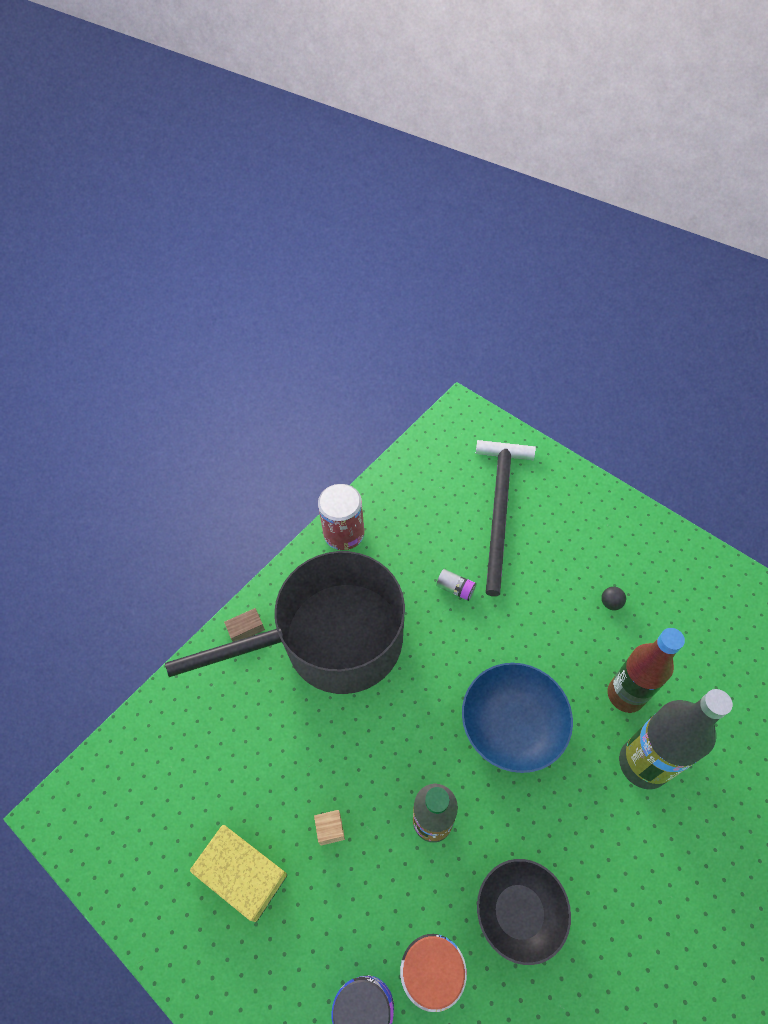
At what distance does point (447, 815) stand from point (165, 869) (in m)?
0.419

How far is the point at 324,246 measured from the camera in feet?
9.661

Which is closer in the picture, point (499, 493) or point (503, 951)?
point (503, 951)

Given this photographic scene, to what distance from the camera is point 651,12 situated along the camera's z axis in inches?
96.53

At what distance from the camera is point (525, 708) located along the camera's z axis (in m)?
1.135

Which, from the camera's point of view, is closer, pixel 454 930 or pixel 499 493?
pixel 454 930

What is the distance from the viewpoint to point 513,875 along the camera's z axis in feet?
3.291

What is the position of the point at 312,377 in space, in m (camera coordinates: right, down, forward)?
(-0.253, -0.476, 2.573)

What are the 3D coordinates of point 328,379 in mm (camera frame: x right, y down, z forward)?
(-196, -468, 2566)

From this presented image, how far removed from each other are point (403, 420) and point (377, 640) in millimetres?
1368

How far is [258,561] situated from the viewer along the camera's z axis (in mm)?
2188

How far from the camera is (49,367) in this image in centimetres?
262.6

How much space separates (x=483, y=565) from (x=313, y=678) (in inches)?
14.22

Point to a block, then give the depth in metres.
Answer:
(244,625), 1.196 metres

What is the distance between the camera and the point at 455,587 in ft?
4.004

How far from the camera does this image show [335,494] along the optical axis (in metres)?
1.227

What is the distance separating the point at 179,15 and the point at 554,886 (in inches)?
163.04

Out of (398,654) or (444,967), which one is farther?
(398,654)
